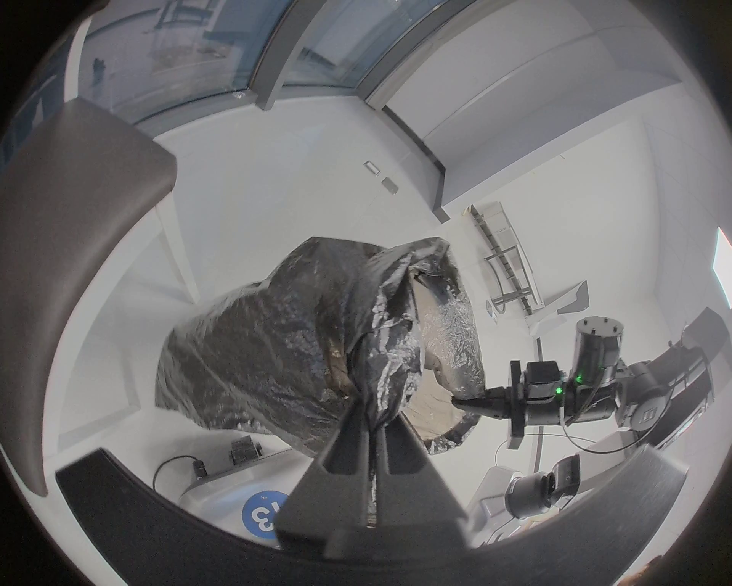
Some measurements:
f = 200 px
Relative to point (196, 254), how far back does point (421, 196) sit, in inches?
41.4
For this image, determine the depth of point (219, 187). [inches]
21.2
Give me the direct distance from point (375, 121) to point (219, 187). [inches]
70.9
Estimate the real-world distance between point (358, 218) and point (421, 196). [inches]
34.8
